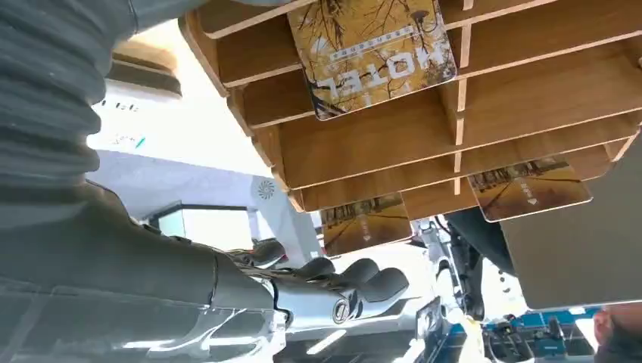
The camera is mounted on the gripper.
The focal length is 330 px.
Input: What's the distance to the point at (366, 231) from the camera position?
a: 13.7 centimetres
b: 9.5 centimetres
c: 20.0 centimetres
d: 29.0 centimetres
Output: c
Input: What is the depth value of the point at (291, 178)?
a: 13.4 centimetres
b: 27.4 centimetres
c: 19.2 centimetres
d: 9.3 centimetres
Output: c
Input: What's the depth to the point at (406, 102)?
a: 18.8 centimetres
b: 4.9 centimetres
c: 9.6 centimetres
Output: a
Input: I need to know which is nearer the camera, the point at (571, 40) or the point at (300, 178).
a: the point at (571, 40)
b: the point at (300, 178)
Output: a
